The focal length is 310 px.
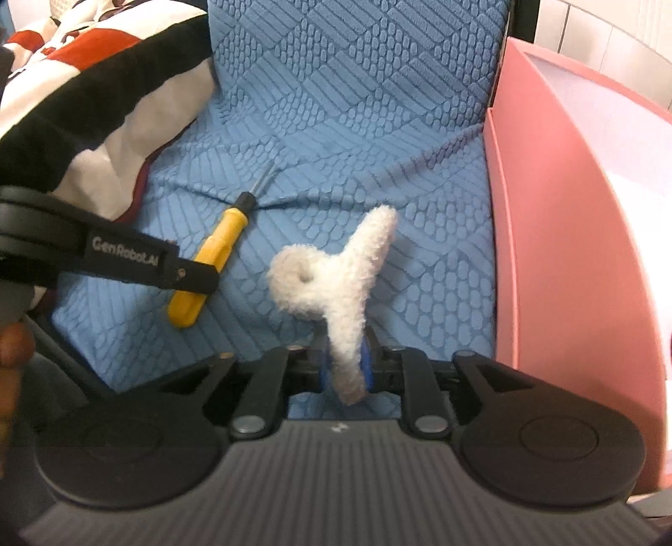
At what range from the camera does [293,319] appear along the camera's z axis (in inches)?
8.21

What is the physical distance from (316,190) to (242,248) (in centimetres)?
8.5

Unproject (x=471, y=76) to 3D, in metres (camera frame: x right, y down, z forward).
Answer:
(0.137, -0.197, 0.264)

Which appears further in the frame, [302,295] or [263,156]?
[263,156]

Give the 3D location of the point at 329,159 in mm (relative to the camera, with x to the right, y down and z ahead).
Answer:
(-12, -103, 299)

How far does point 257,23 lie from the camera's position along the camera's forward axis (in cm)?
27.6

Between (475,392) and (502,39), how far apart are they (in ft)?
1.05

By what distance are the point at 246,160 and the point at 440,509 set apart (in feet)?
1.07

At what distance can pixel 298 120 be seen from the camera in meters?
0.32

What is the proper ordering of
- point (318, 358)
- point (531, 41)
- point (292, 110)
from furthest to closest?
1. point (292, 110)
2. point (531, 41)
3. point (318, 358)

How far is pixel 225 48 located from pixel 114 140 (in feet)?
0.58

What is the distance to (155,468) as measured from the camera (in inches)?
1.55

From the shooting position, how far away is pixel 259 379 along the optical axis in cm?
7.5

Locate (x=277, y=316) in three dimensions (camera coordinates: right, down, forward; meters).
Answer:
(-0.044, 0.037, 0.210)

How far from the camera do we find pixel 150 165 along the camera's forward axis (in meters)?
0.31

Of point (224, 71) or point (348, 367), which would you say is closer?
point (348, 367)

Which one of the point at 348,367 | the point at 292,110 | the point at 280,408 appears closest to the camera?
the point at 280,408

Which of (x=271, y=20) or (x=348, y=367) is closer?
(x=348, y=367)

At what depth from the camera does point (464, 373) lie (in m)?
0.07

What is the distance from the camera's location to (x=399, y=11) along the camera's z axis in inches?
9.20

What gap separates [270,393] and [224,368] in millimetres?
18

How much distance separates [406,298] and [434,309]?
22 mm

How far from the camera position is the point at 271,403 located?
0.06m
